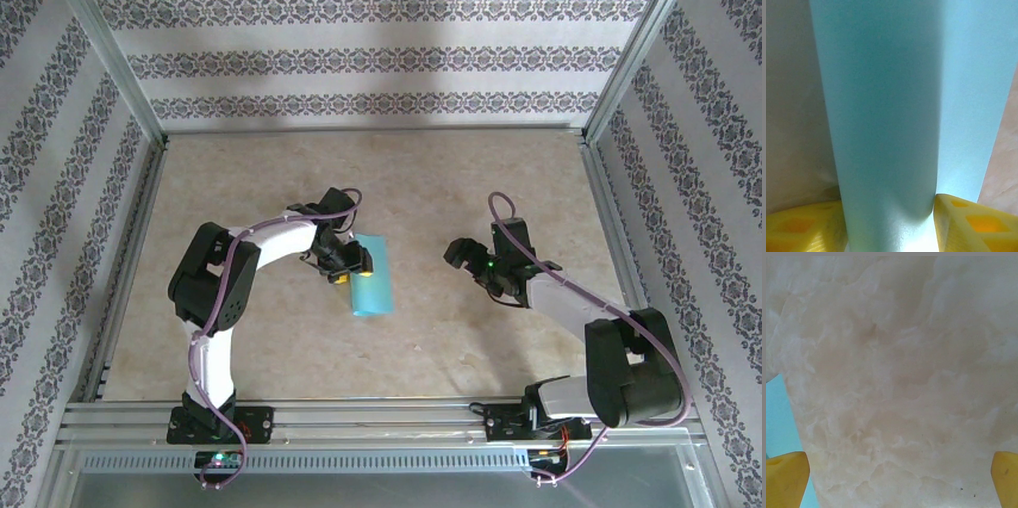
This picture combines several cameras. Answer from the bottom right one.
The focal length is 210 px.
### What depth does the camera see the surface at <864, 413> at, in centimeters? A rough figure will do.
Roughly 17 centimeters.

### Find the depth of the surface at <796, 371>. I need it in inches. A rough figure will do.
It's roughly 9 inches from the lens.

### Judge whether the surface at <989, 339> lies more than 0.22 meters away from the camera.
No.

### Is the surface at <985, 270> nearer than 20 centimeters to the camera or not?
Yes.

